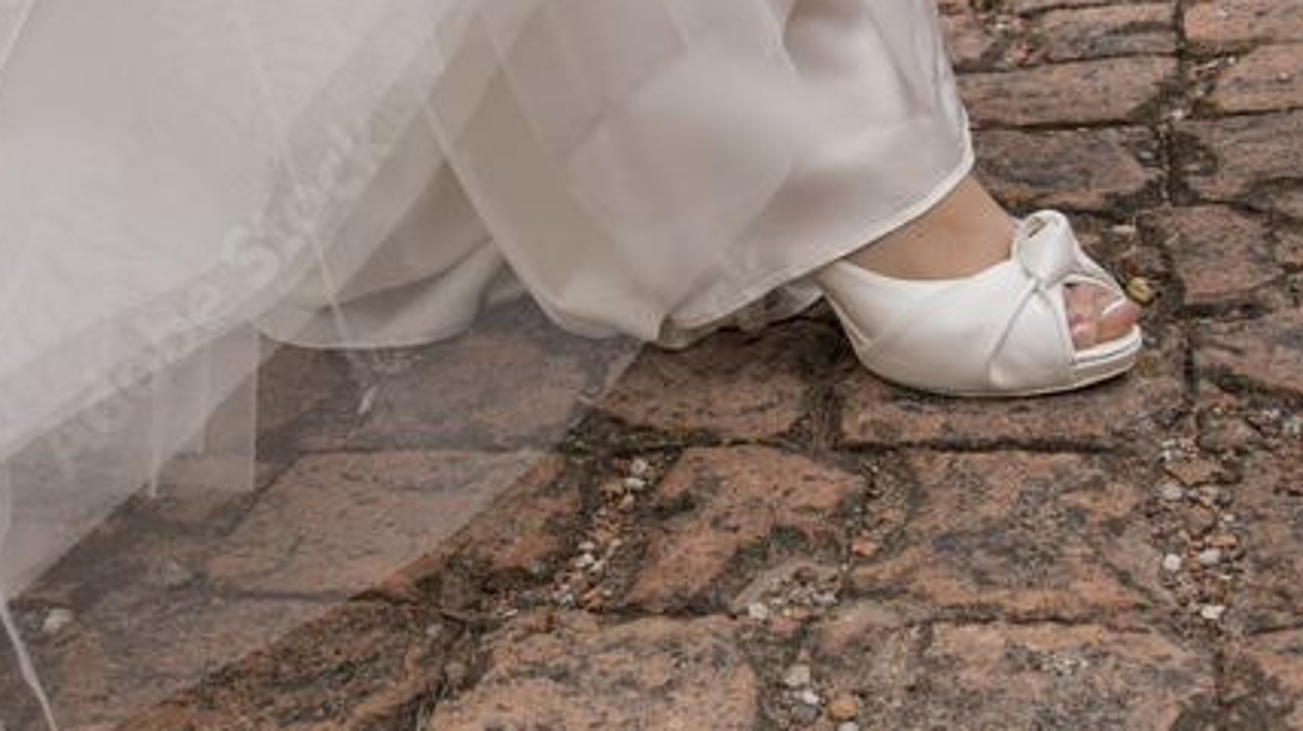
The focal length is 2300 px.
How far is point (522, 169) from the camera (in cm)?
114.3
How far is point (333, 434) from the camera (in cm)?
113.0
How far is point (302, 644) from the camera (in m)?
1.064
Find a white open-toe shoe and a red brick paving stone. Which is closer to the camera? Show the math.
White open-toe shoe: pixel (981, 321), depth ≈ 114.4 cm
Red brick paving stone: pixel (263, 720), depth ≈ 102.2 cm
Depths: 102.2 < 114.4
Closer: red brick paving stone
